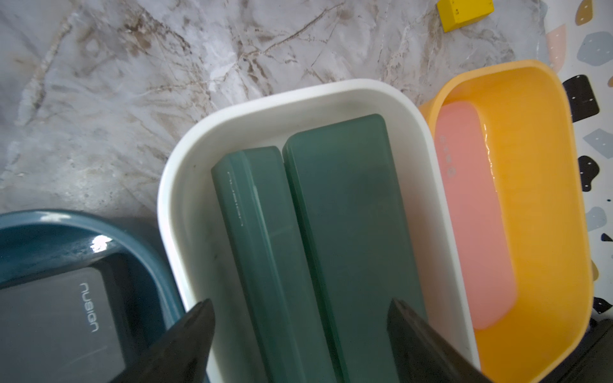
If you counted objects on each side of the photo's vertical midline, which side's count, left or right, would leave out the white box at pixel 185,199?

Right

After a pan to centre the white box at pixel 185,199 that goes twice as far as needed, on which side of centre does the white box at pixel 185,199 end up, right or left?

Right

